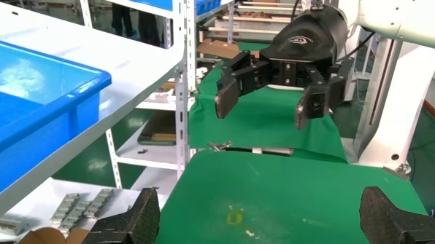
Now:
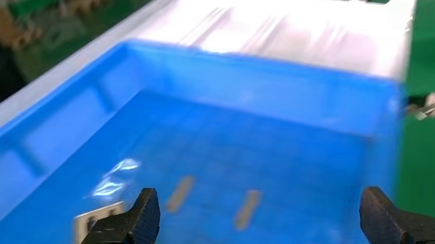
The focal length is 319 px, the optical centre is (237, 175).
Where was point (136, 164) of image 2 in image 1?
out of view
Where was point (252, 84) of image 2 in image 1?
out of view
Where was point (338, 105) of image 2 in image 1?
[61, 88]
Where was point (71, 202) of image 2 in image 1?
out of view
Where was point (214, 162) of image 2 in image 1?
out of view
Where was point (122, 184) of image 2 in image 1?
out of view
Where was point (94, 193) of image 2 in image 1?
out of view
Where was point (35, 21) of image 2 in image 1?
out of view
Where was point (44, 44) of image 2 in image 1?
out of view
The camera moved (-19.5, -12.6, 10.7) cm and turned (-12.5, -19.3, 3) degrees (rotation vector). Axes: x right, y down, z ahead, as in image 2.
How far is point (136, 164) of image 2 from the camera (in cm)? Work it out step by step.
In image 1: out of view, so can't triangulate
Estimated depth ~ 32.4 cm
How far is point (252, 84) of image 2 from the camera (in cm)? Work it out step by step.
In image 1: out of view, so can't triangulate
Estimated depth ~ 34.5 cm
